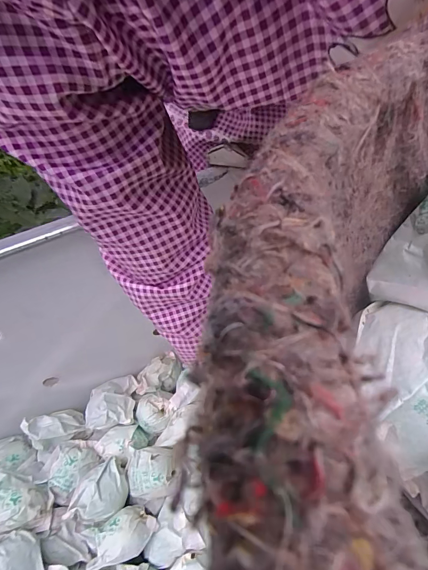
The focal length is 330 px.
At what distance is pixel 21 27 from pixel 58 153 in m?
0.067

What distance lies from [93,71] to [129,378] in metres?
0.643

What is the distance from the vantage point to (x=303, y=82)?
0.729 ft

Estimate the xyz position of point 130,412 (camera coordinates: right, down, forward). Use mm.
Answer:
(-172, 273, 672)

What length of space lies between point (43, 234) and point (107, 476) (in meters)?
0.433

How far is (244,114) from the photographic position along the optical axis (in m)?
0.478

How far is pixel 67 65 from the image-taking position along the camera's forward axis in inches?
7.76

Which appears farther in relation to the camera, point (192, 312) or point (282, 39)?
point (192, 312)

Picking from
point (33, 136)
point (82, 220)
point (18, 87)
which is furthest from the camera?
point (82, 220)

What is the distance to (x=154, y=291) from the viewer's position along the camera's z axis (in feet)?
1.088

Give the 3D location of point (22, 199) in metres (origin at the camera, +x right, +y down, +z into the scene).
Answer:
(-0.521, -0.218, 1.021)

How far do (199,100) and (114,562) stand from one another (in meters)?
0.676

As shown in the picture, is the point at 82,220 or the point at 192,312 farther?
the point at 192,312

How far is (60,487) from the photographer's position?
607 mm

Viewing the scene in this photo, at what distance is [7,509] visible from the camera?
0.550m

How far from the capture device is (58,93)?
7.73 inches

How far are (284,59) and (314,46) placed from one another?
0.018 metres

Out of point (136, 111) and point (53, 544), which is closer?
point (136, 111)

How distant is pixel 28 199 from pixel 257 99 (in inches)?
38.15

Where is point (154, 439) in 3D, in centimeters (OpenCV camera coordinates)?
(-12.7, 33.7, 67.8)

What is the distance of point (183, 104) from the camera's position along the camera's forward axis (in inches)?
9.37

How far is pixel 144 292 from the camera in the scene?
1.102 feet

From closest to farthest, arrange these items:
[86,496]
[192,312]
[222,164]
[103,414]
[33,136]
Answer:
[33,136]
[192,312]
[222,164]
[86,496]
[103,414]
